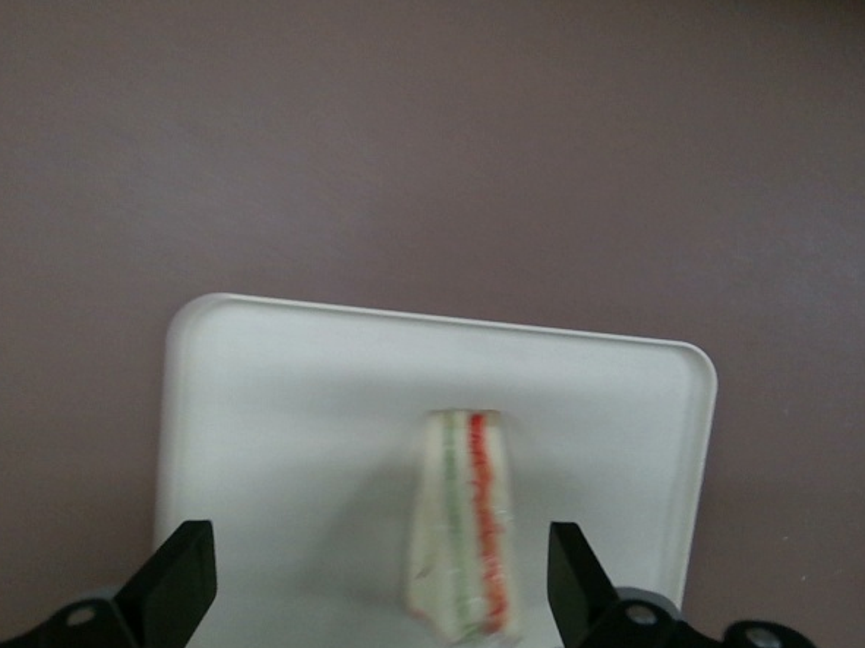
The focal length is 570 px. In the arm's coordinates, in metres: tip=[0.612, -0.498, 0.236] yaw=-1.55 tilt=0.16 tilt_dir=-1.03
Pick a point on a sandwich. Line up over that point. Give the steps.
Sandwich: at (466, 522)
Going straight down, the gripper lands at: (362, 398)
Offset right in the picture ≈ 0.061 m
Offset up in the picture ≈ -0.075 m
Picture right, in the arm's axes = (cos(yaw), sin(yaw)) = (cos(-1.55), sin(-1.55)) = (0.021, -1.000)
Picture up, in the arm's axes = (-sin(yaw), cos(yaw)) = (1.000, 0.021)
Move = offset right · picture right + offset up · picture up = 0.061 · (0.021, -1.000) + (-0.075) · (1.000, 0.021) = (-0.074, -0.063) m
Goal = tip + move = (0.612, -0.498) + (-0.074, -0.063) = (0.538, -0.561) m
Length of the move = √((-0.074)² + (-0.063)²) = 0.097 m
Already lined up (within 0.02 m)? 0.097 ≥ 0.02, so no
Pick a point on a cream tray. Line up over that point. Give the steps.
Cream tray: at (278, 414)
Going straight down, the gripper lands at: (362, 398)
Offset right in the picture ≈ -0.055 m
Offset up in the picture ≈ -0.009 m
Picture right, in the arm's axes = (cos(yaw), sin(yaw)) = (cos(-1.55), sin(-1.55)) = (0.021, -1.000)
Picture up, in the arm's axes = (-sin(yaw), cos(yaw)) = (1.000, 0.021)
Move = offset right · picture right + offset up · picture up = -0.055 · (0.021, -1.000) + (-0.009) · (1.000, 0.021) = (-0.010, 0.055) m
Goal = tip + move = (0.612, -0.498) + (-0.010, 0.055) = (0.602, -0.443) m
Length of the move = √((-0.010)² + 0.055²) = 0.056 m
Already lined up (within 0.02 m)? 0.056 ≥ 0.02, so no
